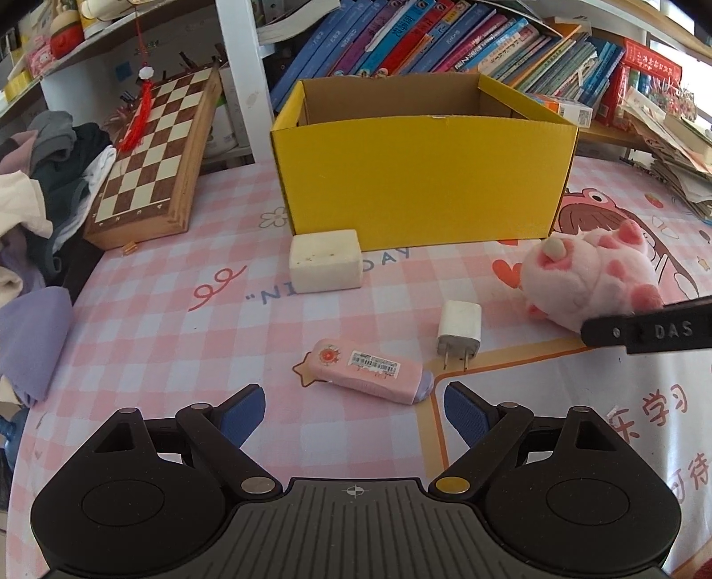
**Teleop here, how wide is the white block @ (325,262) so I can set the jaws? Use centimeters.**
5.3 cm

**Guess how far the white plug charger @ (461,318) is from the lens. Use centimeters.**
19.7 cm

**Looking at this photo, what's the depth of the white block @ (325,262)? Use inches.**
9.4 in

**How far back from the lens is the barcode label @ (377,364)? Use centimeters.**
19.0 cm

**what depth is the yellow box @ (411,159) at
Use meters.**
0.215 m

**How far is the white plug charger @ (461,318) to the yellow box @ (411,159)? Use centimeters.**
11.5 cm

